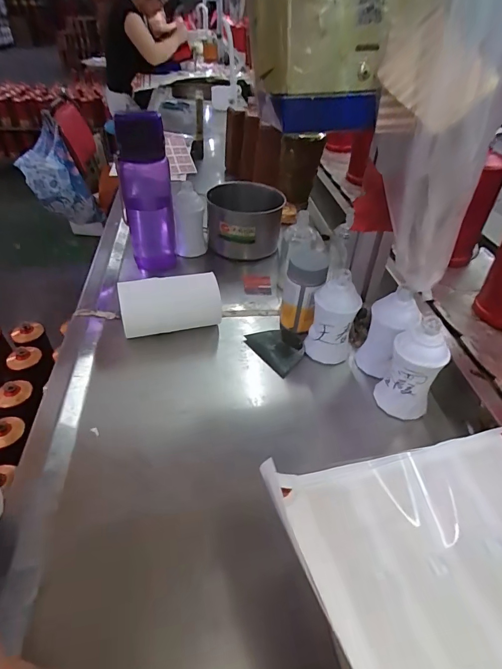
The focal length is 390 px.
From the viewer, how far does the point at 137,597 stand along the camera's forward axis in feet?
1.00

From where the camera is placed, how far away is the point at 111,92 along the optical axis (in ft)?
7.05

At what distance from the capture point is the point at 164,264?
67.8 centimetres

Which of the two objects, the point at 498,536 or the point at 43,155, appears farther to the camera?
the point at 43,155

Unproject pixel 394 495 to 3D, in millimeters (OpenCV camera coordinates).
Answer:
(114, 127, 309)

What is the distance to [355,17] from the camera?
11.85 inches

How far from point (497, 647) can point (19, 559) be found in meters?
0.35

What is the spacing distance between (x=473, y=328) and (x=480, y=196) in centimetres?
20.4

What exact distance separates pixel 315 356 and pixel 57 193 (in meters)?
1.07

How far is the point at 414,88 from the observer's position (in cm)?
32.5

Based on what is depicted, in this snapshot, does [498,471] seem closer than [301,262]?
Yes

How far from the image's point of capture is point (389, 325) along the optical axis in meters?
0.46

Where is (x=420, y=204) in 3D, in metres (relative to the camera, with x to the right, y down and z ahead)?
(0.149, -0.114, 0.343)

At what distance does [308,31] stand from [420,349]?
30.2cm

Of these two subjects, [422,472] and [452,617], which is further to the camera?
[422,472]

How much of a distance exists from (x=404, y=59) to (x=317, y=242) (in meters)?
0.29

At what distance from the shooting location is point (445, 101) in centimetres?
30.6

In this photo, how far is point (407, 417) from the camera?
44.4cm

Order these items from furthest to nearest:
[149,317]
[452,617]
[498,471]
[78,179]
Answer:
[78,179] > [149,317] > [498,471] > [452,617]

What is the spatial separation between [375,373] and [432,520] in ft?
0.70

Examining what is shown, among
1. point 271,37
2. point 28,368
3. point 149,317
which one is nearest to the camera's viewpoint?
point 271,37

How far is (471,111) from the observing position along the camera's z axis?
30.3 centimetres

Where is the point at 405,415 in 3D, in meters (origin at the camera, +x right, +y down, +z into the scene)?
(0.175, 0.092, 0.443)
